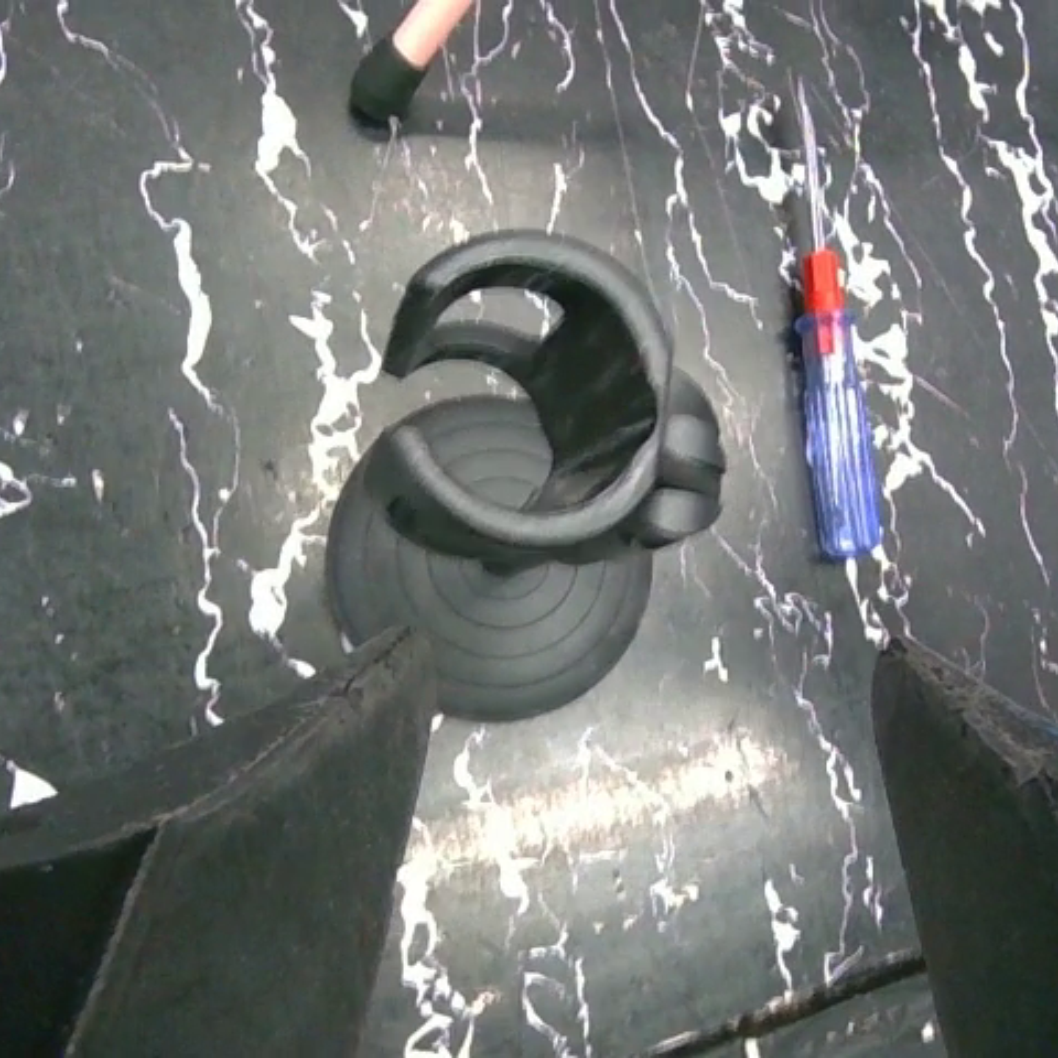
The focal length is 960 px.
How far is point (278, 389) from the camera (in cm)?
31.9
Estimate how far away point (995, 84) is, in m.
0.435
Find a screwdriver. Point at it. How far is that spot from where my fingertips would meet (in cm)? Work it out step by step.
Where the fingertips would meet: pixel (648, 652), depth ~ 14.9 cm
Screwdriver: pixel (836, 441), depth ~ 37.1 cm
Forward = object depth - fingertip depth = 37.1 - 14.9 = 22.2 cm
Right of the fingertips ~ 6.9 cm
Down from the fingertips ~ -5.5 cm
Straight-line distance = sqrt(forward**2 + right**2 + down**2) = sqrt(22.2**2 + 6.9**2 + (-5.5)**2) = 23.9 cm
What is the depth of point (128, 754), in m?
0.295
